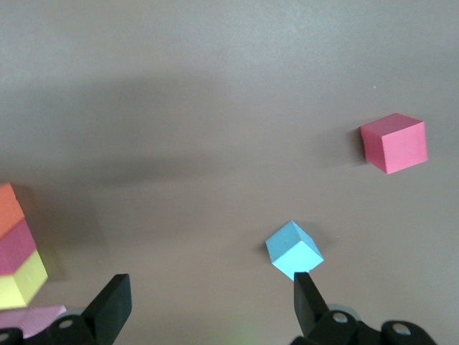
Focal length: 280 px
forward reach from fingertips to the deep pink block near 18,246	0.249 meters
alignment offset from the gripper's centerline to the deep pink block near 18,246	0.311 meters left, 0.079 meters down
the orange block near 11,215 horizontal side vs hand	Left
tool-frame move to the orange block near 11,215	0.314 meters left, 0.031 meters down, 0.247 meters forward
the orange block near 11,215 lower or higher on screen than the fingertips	Higher
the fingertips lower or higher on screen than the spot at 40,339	Higher
